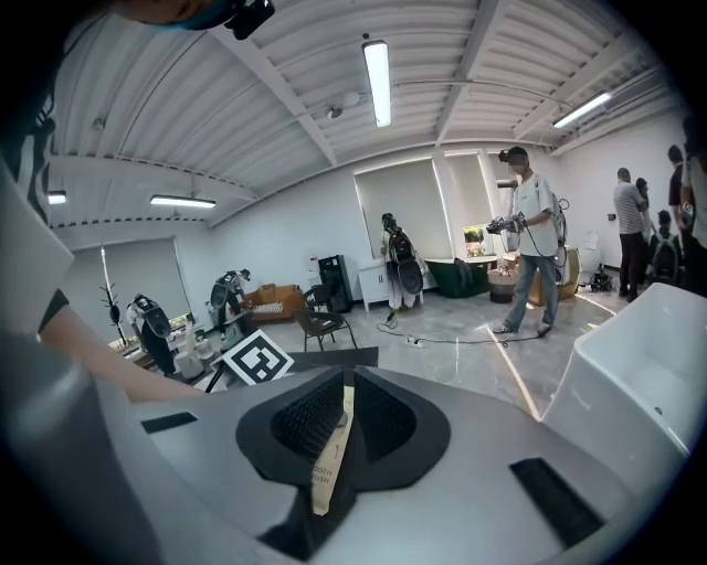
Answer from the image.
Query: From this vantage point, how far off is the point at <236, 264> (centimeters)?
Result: 354.8cm
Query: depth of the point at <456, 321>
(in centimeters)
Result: 176.1cm
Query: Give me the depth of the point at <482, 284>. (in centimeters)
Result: 221.1cm
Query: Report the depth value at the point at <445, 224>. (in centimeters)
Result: 274.7cm
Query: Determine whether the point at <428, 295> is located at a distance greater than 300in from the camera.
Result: No
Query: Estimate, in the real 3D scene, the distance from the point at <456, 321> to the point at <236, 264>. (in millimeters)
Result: 4461mm
